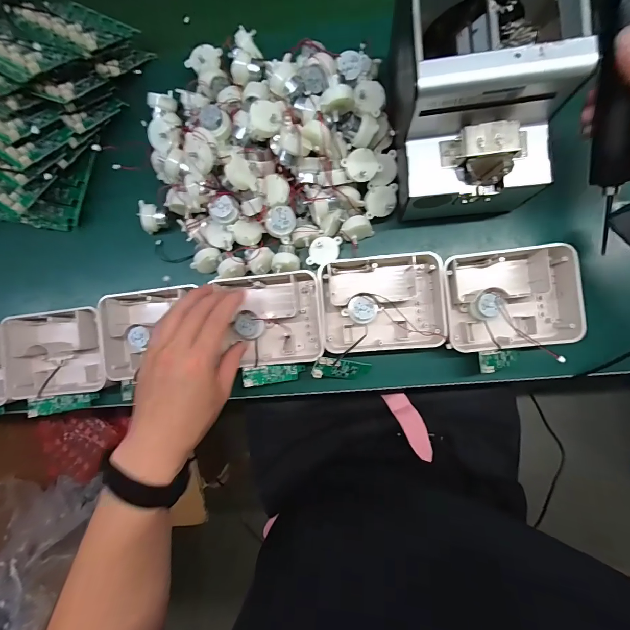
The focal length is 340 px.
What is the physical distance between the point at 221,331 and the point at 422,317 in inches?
8.73

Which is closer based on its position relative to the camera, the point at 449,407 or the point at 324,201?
the point at 324,201

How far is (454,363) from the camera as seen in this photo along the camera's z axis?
1.261 ft

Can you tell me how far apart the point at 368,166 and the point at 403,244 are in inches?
3.90

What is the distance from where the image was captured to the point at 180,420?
288mm

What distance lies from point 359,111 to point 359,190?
0.253 feet

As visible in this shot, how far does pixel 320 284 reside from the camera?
368 millimetres

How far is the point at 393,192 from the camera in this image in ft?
1.223

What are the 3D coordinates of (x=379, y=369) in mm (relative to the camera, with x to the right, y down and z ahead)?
(75, 64, 398)

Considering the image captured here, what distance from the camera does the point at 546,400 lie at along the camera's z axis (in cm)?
117.7

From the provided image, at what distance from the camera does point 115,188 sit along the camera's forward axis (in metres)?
0.464

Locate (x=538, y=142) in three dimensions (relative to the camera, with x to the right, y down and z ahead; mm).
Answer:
(198, -153, 303)

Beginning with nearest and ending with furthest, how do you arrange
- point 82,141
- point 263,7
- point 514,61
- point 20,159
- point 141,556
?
point 514,61 < point 141,556 < point 20,159 < point 82,141 < point 263,7

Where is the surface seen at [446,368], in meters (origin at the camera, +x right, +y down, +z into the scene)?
(0.149, 0.061, 0.388)

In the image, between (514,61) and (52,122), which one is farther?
(52,122)

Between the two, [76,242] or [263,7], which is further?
[263,7]

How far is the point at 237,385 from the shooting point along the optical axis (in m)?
0.370

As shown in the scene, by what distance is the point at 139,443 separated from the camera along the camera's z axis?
0.288 metres

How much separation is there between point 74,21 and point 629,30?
54.4 centimetres

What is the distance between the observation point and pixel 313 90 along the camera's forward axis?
352 millimetres

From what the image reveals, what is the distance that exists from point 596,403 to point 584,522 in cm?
40.2

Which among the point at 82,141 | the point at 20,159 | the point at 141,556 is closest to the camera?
the point at 141,556

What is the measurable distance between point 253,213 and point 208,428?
0.736ft
